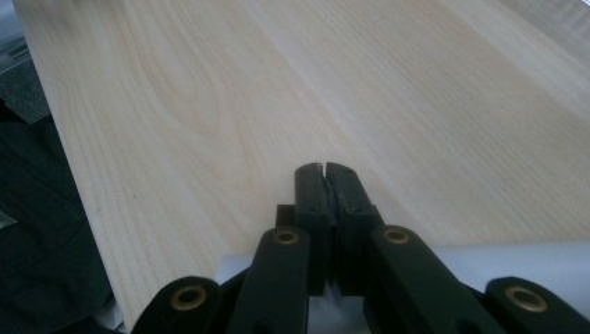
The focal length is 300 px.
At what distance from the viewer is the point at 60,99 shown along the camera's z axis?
150 mm

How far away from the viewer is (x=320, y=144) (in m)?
0.13

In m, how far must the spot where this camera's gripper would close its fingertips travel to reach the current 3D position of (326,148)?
0.02

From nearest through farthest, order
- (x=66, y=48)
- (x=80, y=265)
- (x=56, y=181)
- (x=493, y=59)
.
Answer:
1. (x=493, y=59)
2. (x=66, y=48)
3. (x=80, y=265)
4. (x=56, y=181)

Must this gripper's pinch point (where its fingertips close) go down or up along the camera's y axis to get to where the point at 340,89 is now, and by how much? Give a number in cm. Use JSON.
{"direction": "up", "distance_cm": 4.3}

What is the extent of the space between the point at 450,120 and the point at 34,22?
226mm

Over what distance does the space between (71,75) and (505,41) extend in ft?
0.69

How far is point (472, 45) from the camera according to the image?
0.14 metres

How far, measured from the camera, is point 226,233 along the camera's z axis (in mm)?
119

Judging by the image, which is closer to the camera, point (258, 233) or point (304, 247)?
point (304, 247)

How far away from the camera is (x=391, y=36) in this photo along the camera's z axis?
14.3cm

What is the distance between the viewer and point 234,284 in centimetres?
6.4

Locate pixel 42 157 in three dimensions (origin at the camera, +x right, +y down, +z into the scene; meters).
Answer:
(-0.189, -0.008, 0.226)

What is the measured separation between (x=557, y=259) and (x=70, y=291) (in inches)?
9.65

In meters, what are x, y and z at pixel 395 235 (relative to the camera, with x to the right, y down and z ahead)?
(0.024, 0.016, 0.072)

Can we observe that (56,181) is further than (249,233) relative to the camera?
Yes

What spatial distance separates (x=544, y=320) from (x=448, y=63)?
4.55 inches

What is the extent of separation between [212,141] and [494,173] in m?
0.12

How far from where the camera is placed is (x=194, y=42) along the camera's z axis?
0.15m

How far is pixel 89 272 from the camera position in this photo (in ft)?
0.64

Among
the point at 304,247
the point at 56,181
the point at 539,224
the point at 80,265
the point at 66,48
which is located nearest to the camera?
the point at 304,247

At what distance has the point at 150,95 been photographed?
0.14 meters

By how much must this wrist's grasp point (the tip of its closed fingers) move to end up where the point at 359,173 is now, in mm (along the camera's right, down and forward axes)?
(18, -6, 9)

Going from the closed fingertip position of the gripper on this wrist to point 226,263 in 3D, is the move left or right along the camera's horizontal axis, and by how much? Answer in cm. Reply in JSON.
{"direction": "left", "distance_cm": 3.3}

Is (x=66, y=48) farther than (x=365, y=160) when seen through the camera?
Yes

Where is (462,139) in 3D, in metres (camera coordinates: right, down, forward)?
(0.069, -0.011, 0.122)

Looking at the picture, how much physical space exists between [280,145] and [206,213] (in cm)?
4.1
